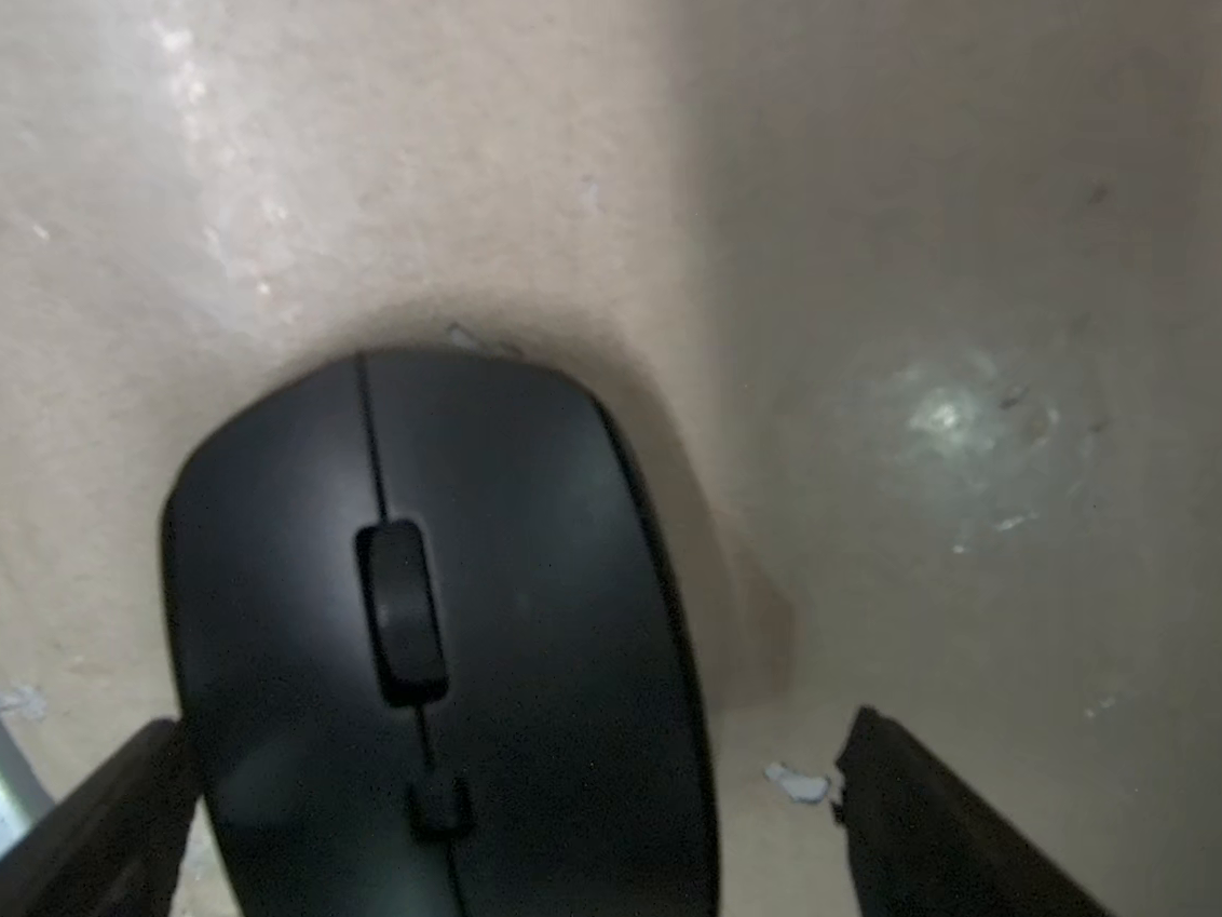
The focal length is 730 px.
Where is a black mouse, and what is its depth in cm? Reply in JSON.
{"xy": [433, 657], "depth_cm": 7.6}
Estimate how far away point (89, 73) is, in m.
0.078
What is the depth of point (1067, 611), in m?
0.104
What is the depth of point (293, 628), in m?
0.077
